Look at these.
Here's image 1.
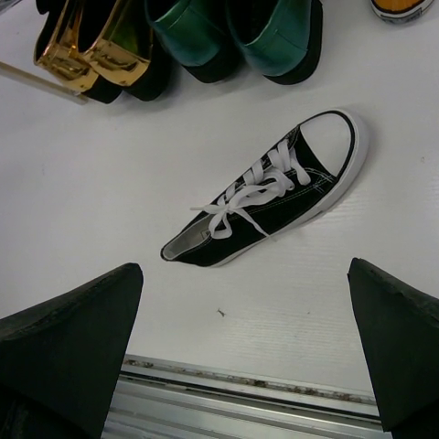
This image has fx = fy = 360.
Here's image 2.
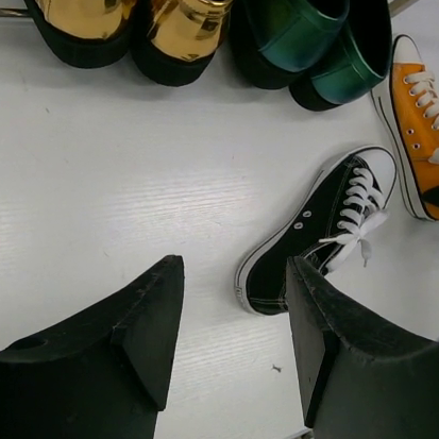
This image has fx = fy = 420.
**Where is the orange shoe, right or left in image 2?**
right

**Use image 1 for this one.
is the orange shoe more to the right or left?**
right

